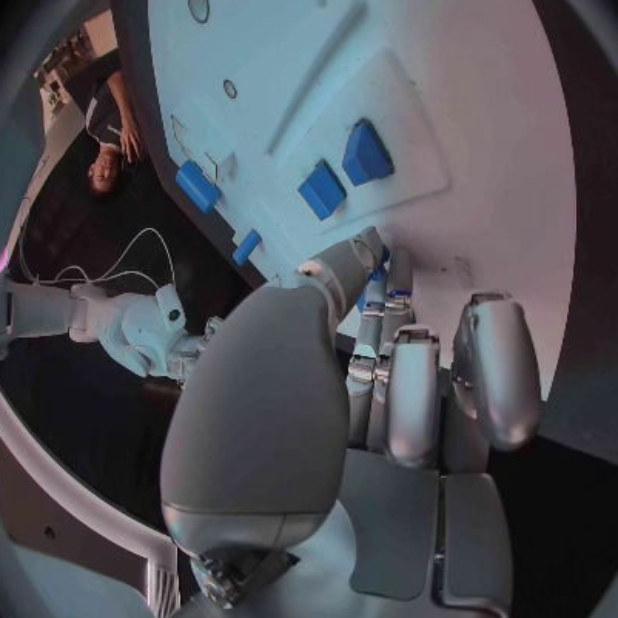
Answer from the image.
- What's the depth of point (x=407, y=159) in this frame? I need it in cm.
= 7.6
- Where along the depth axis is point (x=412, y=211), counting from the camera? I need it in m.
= 0.101
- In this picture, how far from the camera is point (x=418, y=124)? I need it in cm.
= 6.4
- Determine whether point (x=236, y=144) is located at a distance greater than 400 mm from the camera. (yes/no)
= no
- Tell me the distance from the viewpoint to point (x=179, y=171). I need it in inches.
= 8.8
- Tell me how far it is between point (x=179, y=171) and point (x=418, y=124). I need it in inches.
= 10.9
